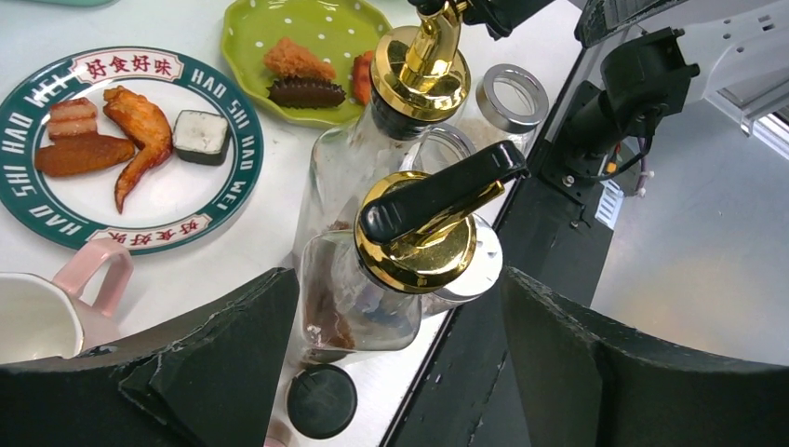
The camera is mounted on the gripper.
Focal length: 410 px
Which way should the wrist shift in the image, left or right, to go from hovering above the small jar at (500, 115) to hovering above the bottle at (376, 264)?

left

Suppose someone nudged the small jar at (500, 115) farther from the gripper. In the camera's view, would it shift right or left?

right

